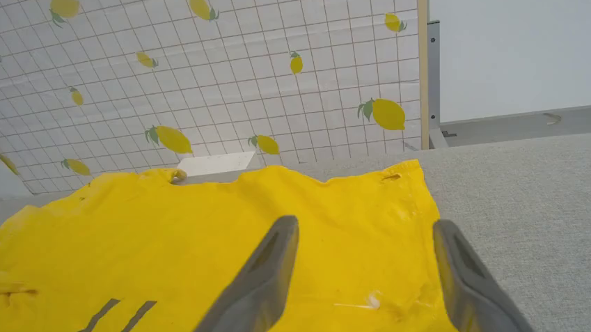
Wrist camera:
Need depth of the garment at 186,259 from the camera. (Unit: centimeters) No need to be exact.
Around 30 centimeters.

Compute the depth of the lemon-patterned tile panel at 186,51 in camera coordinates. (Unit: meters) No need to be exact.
Close to 0.88 meters.

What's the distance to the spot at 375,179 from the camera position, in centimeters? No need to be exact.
33 centimeters, roughly.

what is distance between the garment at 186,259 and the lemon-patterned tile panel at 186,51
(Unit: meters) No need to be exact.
They're about 0.70 meters apart.

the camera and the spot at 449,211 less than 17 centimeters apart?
No

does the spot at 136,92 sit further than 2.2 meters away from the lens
No

